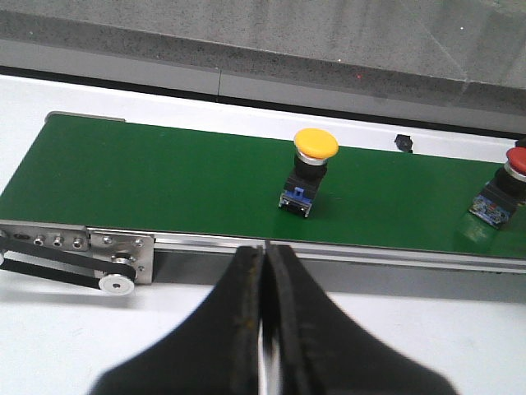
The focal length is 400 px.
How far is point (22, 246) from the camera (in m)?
0.306
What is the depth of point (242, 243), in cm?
34.6
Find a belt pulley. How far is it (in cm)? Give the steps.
Position in the image: (115, 284)
Edges: (100, 279), (132, 289)
Apparent span = √((132 − 100)² + (289 − 279)²) = 34 px
True span ≈ 2.7 cm
Depth = focal length × true span / apparent span = 400 × 2.7 / 34 = 31.8 cm
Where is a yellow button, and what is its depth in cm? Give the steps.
Position in the image: (316, 144)
Edges: (294, 144), (338, 144)
Apparent span = 338 − 294 = 44 px
True span ≈ 3.7 cm
Depth = focal length × true span / apparent span = 400 × 3.7 / 44 = 33.6 cm
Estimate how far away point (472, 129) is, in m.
0.689
